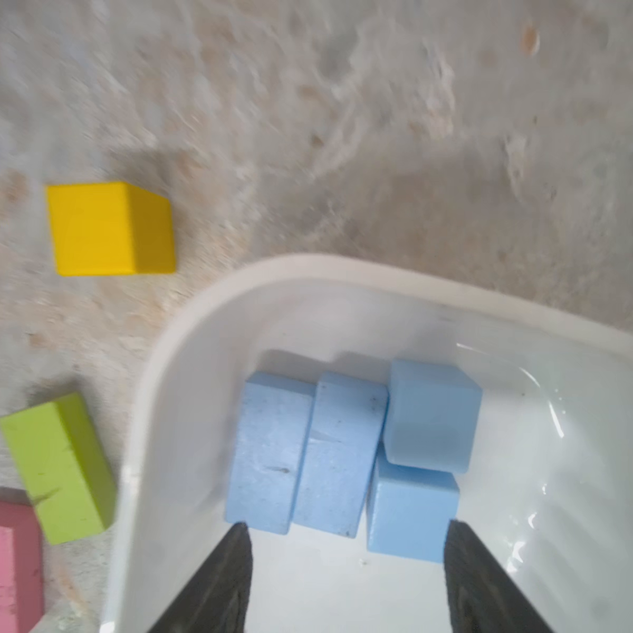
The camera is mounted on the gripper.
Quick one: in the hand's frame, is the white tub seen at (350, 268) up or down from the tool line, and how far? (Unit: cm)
up by 6.2

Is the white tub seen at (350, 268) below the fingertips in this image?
no

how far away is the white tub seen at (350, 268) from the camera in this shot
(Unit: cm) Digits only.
8.8

